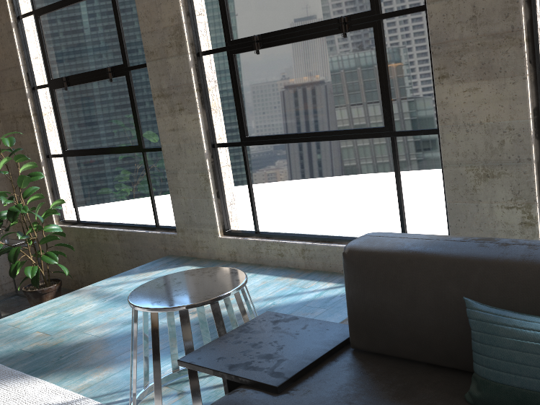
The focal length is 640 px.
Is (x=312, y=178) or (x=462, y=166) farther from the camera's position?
(x=312, y=178)

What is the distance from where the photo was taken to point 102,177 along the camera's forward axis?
5.46 meters

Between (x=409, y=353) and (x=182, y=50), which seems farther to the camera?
(x=182, y=50)

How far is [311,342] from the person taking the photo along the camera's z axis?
1948mm

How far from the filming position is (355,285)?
183 cm

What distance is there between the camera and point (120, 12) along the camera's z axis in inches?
188

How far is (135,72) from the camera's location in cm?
483

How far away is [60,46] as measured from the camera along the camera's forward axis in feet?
17.7

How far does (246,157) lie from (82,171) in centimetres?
202

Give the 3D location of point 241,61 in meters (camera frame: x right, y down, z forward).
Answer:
(-0.18, -0.90, 4.09)

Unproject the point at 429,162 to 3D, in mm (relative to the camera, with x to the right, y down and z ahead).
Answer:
(846, -211, 3368)

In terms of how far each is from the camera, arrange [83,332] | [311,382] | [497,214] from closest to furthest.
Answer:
[311,382]
[497,214]
[83,332]

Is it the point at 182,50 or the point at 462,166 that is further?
the point at 182,50

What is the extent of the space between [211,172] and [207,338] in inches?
74.9

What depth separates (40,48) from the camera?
5.62m

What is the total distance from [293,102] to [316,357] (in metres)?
2.31

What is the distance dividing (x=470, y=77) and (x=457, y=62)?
0.10 meters

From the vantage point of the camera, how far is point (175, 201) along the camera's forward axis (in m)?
4.76

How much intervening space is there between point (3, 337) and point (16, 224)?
2954 millimetres

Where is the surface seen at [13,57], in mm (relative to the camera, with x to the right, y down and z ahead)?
(-2310, -1306, 5822)

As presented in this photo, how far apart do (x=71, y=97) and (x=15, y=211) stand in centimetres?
109

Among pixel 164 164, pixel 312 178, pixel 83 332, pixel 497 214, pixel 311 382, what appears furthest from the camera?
pixel 164 164

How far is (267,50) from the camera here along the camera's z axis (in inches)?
155
